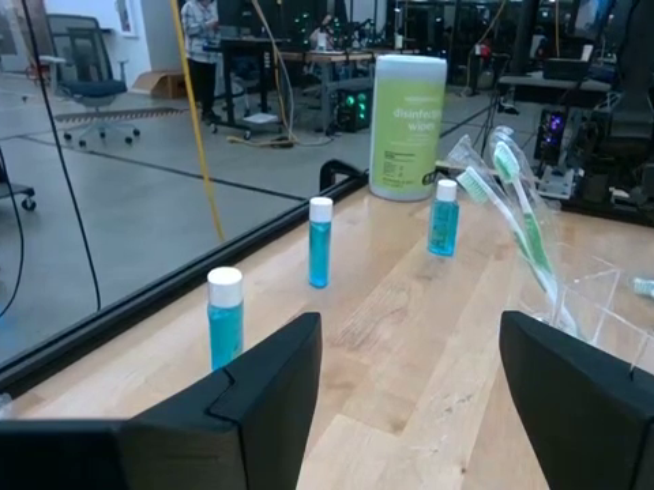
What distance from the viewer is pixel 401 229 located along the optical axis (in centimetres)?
61.4

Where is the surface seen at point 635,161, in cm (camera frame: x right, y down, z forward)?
(46.4, -12.6, 62.0)

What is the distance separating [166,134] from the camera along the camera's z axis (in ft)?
15.671

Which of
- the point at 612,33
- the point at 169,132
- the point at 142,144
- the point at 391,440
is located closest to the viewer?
the point at 391,440

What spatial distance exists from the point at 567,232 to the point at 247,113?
4.929 m

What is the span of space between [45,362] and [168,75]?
589.5 centimetres

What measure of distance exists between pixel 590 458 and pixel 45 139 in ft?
16.470

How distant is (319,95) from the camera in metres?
5.143

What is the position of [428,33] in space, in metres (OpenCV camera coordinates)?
(1.046, -2.174, 4.448)

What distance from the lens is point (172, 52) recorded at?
5690 mm

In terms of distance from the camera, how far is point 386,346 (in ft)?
1.273

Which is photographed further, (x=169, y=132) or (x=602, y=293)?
(x=169, y=132)

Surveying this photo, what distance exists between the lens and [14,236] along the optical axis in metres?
2.576

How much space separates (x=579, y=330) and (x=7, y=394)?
18.75 inches

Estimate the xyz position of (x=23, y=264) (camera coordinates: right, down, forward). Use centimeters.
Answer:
(-148.3, 9.8, 229.5)

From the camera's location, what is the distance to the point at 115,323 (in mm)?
402

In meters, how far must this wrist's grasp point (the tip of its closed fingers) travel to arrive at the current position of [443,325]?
0.324

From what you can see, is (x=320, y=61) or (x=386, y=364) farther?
(x=320, y=61)

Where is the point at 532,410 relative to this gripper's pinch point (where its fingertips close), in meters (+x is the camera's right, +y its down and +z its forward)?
(0.021, 0.014, -0.022)

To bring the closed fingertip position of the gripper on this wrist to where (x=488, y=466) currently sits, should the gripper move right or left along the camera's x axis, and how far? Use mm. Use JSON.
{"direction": "right", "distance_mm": 86}

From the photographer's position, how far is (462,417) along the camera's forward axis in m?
0.314

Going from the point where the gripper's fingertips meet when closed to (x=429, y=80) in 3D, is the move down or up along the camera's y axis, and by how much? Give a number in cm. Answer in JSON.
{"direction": "up", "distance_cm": 25.6}

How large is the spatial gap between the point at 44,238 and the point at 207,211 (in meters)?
0.891

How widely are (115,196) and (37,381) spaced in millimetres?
3084

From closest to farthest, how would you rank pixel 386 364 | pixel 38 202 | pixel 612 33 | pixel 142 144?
pixel 386 364, pixel 612 33, pixel 38 202, pixel 142 144

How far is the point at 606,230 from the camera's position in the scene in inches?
24.06

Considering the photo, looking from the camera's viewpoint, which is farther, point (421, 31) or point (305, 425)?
point (421, 31)
